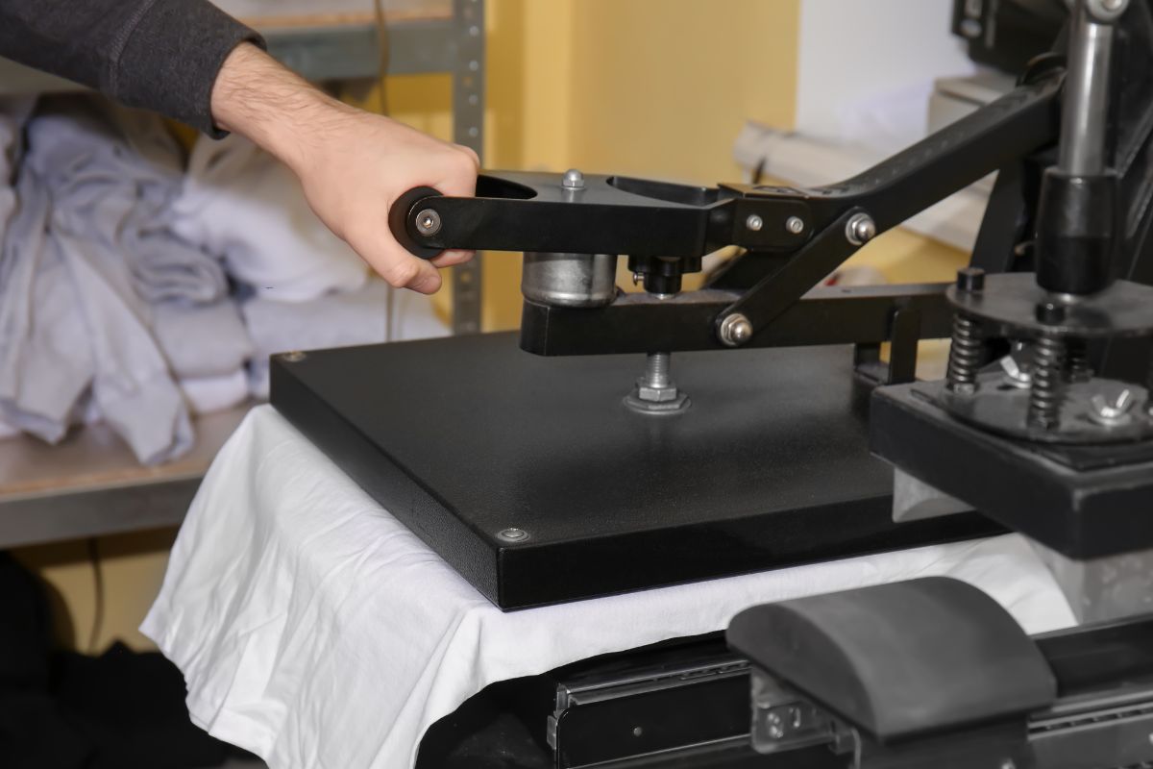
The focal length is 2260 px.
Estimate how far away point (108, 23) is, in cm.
176.9
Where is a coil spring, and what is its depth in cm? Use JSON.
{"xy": [1047, 383], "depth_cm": 116.6}
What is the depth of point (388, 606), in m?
1.427
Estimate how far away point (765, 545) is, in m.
1.418
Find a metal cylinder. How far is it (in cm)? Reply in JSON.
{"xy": [570, 279], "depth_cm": 148.6}
